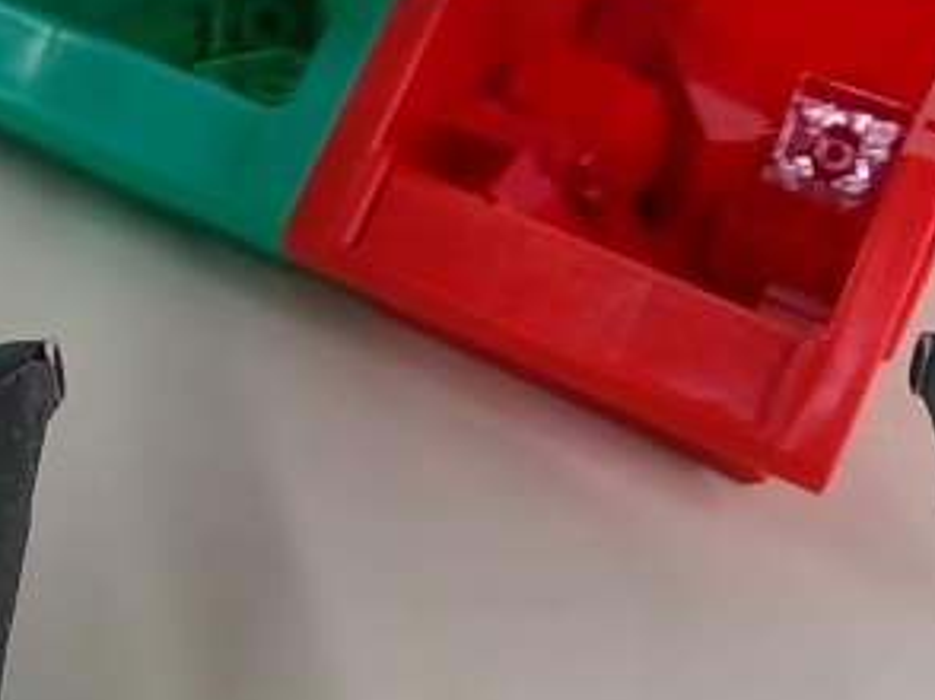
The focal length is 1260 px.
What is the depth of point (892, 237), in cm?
23.6
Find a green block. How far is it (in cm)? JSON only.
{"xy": [240, 17], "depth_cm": 35.3}
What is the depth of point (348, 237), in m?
0.26
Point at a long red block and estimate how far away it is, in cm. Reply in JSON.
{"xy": [663, 176], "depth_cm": 30.5}
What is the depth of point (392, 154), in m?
0.27
